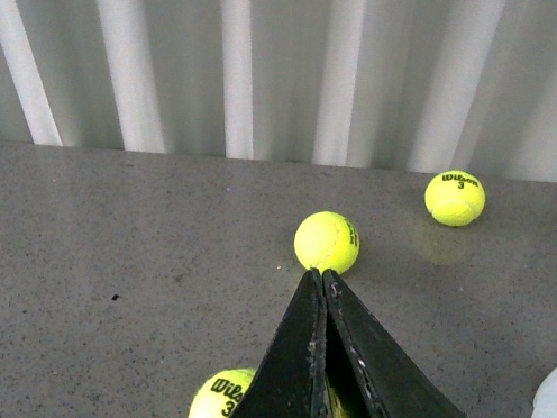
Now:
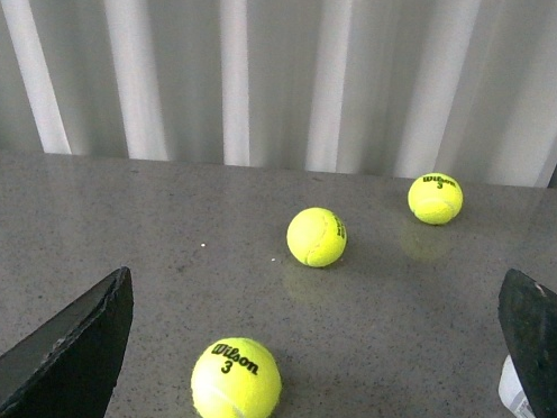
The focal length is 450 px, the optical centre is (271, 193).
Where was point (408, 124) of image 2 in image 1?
[425, 115]
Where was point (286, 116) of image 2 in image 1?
[293, 106]
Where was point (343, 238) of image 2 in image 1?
[355, 247]
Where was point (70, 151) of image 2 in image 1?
[61, 142]
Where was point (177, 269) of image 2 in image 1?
[175, 278]
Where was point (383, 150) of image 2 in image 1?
[397, 142]
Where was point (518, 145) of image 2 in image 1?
[543, 138]
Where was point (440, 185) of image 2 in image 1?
[461, 185]
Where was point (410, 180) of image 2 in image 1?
[426, 175]
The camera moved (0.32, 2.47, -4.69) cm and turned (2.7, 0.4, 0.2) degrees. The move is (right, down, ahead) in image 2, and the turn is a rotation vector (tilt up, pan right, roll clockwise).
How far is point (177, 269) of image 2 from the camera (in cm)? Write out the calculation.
In image 1: (175, 278)
Lens distortion: small
With the camera's turn undone = (175, 278) rotated by (-2.7, -0.4, -0.2) degrees = (171, 301)
Shift in y = 301 - 269 = 32 px
Pixels from centre = 301 - 193 = 108 px
Depth = (focal length * move down - pixels from centre * move ahead) / shift = (450 * 2.47 - 108 * (-4.69)) / 32 = (1111.5 - (-506.52)) / 32 = 1618.02 / 32 = 50.6 cm
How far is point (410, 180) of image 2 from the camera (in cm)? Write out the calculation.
In image 1: (426, 175)
Lens distortion: small
With the camera's turn undone = (426, 175) rotated by (-2.7, -0.4, -0.2) degrees = (422, 196)
Shift in y = 196 - 180 = 16 px
Pixels from centre = 196 - 193 = 3 px
Depth = (focal length * move down - pixels from centre * move ahead) / shift = (450 * 2.47 - 3 * (-4.69)) / 16 = (1111.5 - (-14.07)) / 16 = 1125.57 / 16 = 70.3 cm
